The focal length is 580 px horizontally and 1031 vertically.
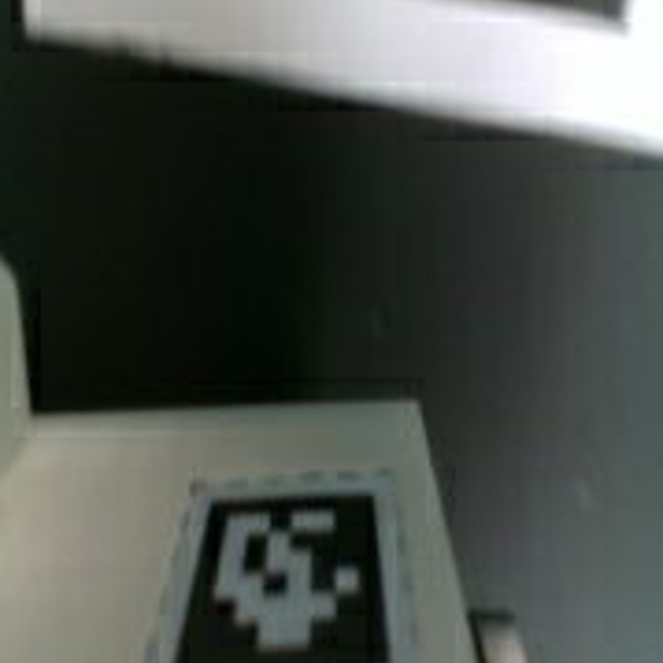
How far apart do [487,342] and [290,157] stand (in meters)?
0.041

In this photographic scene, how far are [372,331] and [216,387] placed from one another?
0.029 metres

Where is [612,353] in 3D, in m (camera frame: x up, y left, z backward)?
(-0.002, -0.052, -0.108)

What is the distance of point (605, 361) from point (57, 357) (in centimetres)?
10.1

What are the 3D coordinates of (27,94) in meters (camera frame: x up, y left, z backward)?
(0.022, 0.051, -0.099)

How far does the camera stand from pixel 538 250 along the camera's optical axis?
0.105m

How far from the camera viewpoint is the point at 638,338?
108mm

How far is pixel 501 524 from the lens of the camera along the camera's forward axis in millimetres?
114

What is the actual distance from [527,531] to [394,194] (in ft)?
0.153

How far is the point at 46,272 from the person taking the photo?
104mm

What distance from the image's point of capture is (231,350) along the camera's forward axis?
0.108m

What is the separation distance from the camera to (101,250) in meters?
0.104

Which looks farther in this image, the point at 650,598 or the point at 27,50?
the point at 650,598

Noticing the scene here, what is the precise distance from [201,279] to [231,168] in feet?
0.041

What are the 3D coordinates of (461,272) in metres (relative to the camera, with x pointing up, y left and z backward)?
(0.006, -0.023, -0.105)

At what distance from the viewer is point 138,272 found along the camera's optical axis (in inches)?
4.12

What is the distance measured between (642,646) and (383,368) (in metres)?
0.065

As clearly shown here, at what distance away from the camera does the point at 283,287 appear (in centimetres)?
10.6

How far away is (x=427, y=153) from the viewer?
102 millimetres
